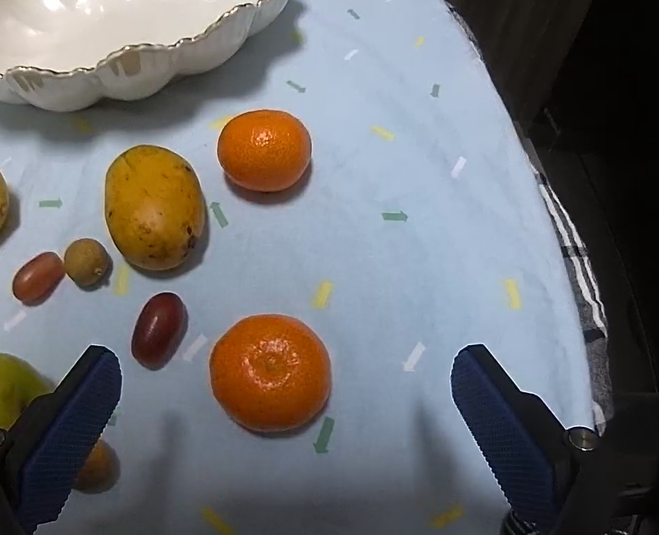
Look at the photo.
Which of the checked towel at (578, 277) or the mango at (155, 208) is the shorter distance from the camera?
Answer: The mango is the nearer one.
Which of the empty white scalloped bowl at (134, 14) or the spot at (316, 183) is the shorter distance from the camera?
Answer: The spot at (316, 183) is the nearer one.
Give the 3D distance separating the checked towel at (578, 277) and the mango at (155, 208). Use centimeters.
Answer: Looks like 22.8 centimeters.
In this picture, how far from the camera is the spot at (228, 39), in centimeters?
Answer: The depth is 21.1 centimeters.
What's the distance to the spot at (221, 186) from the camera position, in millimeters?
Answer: Depth: 219 millimeters.
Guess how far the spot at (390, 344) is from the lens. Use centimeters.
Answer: That's 18.6 centimeters.
